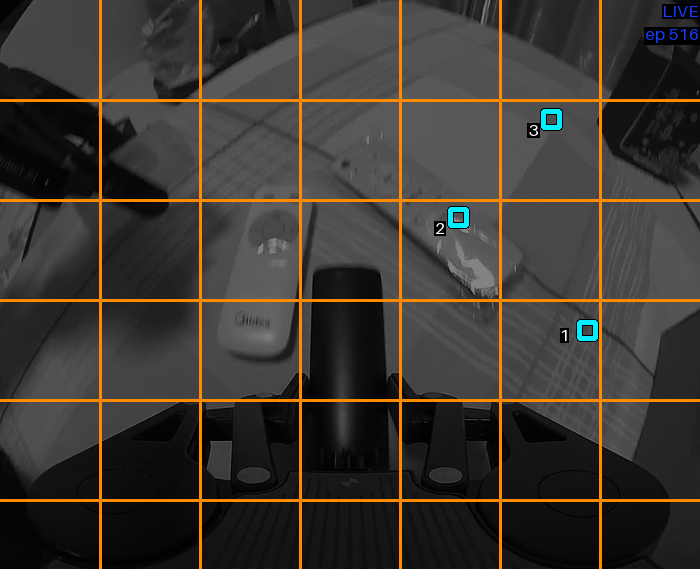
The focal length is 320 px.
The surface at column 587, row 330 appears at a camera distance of 172 millimetres.
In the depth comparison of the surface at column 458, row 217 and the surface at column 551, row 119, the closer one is the surface at column 458, row 217.
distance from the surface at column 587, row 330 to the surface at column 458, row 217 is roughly 114 millimetres
